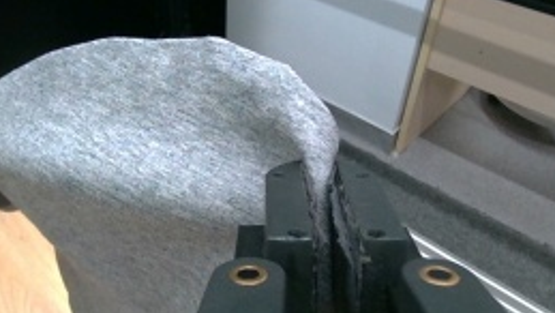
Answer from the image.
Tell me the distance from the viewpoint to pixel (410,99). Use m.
1.415 m
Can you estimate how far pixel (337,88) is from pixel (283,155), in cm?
147.9 cm
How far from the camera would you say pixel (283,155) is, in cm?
12.2 cm
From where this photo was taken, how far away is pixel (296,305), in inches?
3.0 in
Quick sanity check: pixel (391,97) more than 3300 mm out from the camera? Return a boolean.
false
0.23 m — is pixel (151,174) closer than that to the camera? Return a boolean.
true
